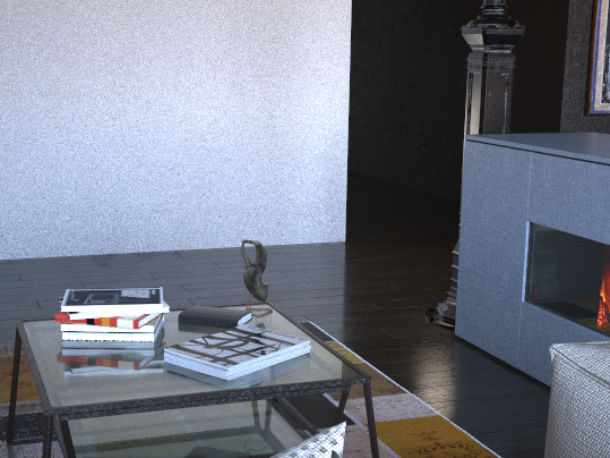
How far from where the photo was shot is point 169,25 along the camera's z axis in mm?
5677

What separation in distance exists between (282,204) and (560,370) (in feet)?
14.3

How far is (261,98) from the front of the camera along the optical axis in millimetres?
5933

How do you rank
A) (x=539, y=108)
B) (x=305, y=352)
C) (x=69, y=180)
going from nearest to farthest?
(x=305, y=352) < (x=69, y=180) < (x=539, y=108)

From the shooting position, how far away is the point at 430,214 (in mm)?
7361

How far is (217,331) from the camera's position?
2.74 m

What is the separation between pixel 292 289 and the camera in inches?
196

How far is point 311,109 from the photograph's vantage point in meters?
6.06

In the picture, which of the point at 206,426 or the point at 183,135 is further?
the point at 183,135

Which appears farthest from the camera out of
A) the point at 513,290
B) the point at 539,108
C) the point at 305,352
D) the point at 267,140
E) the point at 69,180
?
the point at 539,108

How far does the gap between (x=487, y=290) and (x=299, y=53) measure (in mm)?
2523

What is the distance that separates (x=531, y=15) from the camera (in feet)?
22.8

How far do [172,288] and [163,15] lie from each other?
1.64 meters

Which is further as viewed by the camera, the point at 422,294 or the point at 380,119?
the point at 380,119

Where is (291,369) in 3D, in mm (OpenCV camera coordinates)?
(-33, 340, 2425)

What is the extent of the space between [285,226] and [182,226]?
0.64m

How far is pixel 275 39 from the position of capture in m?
5.90

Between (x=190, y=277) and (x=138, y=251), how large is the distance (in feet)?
2.38

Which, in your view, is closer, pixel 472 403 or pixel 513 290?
pixel 472 403

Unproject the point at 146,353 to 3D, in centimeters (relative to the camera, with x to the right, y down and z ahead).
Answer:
(-40, 31, 253)

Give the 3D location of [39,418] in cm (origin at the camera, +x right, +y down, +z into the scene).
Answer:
(-85, 60, 315)

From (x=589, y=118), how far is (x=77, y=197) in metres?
3.39

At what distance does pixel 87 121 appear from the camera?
5.61 meters
